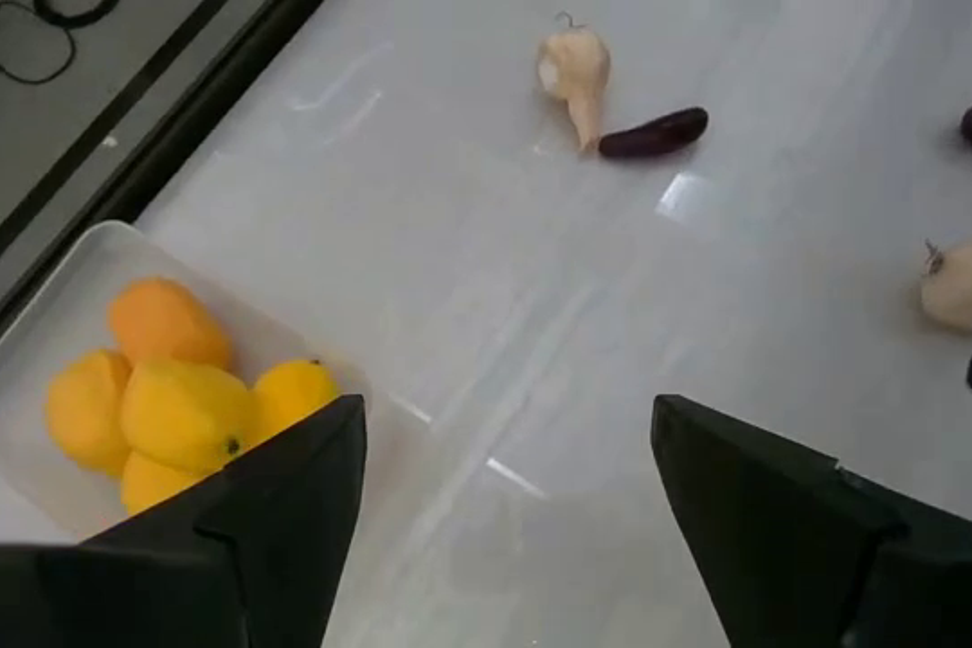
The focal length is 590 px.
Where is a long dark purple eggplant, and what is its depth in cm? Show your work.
Pixel: (657, 137)
Endpoints: (602, 156), (708, 120)
Apparent size = √((708 - 602)² + (156 - 120)²) = 112 px
Real size ≈ 5.9 cm
Depth = focal length · real size / apparent size = 590 · 5.9 / 112 = 31.1 cm
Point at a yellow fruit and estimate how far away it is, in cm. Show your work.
Pixel: (85, 389)
Endpoints: (86, 466), (88, 353)
Apparent size = √((88 - 86)² + (466 - 353)²) = 113 px
Real size ≈ 5.8 cm
Depth = focal length · real size / apparent size = 590 · 5.8 / 113 = 30.3 cm
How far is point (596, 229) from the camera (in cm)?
32.9
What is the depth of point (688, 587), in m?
0.27
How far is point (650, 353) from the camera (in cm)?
30.3
